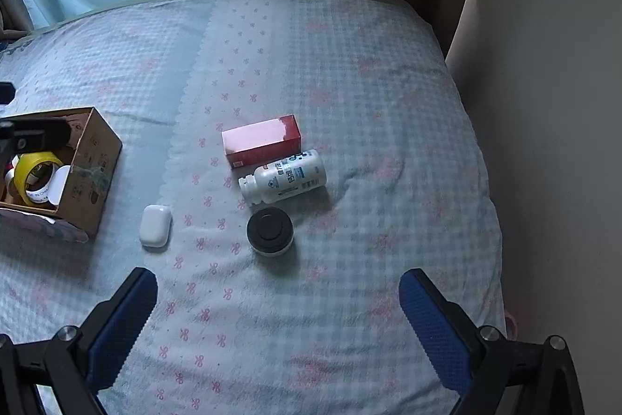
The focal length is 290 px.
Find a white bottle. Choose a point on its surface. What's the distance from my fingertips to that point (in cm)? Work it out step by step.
Where the fingertips would meet: at (277, 269), depth: about 12.9 cm
White bottle: at (297, 174), depth: about 33.8 cm
Ahead = object depth - fingertip depth = 33.8 - 12.9 = 20.9 cm
Right of the fingertips: about 2.5 cm
Down from the fingertips: about -5.5 cm
Distance = sqrt(ahead^2 + right^2 + down^2) = sqrt(20.9^2 + 2.5^2 + (-5.5)^2) = 21.8 cm
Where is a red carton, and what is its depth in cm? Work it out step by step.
Pixel: (276, 138)
Edge pixels: (225, 151), (300, 133)
Apparent size = sqrt((300 - 225)^2 + (151 - 133)^2) = 77 px
Actual size: about 9.9 cm
Distance = focal length * actual size / apparent size = 290 * 9.9 / 77 = 37.3 cm
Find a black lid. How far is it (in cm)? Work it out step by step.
Pixel: (269, 227)
Edge pixels: (270, 207), (270, 253)
Apparent size = 253 - 207 = 46 px
Actual size: about 5.2 cm
Distance = focal length * actual size / apparent size = 290 * 5.2 / 46 = 32.8 cm
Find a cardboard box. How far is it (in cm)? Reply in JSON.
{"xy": [92, 151], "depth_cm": 34.3}
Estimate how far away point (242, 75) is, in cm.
46.2
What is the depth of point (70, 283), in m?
0.328
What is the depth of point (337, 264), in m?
0.329
